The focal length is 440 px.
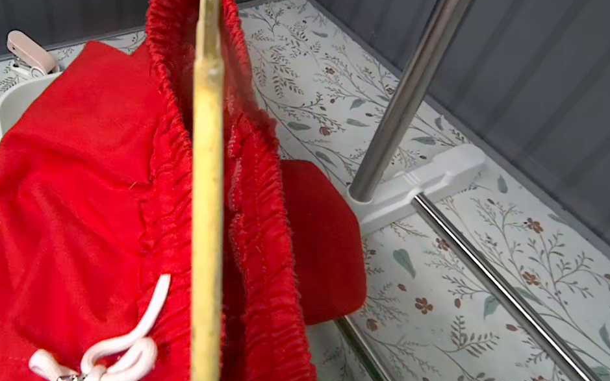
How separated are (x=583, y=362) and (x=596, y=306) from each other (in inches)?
4.12

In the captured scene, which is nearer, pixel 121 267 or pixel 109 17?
pixel 121 267

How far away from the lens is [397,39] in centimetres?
73.1

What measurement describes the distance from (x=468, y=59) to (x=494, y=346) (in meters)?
0.369

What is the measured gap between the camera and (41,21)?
576 millimetres

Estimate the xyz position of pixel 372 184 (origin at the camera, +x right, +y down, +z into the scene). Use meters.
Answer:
(0.057, -0.006, 0.428)

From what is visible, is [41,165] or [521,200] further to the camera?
[521,200]

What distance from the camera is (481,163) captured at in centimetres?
54.5

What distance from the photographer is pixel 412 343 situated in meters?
0.431

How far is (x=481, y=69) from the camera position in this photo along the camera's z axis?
651mm

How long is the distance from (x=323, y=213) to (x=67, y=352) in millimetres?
164

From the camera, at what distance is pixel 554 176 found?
62.7 cm

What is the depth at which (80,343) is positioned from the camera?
0.554 ft

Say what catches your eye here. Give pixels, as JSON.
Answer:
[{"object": "held hanger", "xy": [207, 189]}]

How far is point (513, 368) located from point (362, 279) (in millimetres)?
243

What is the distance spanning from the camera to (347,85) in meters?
0.657

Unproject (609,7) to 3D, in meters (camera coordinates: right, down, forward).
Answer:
(0.307, -0.180, 0.528)

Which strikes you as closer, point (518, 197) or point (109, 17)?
point (518, 197)
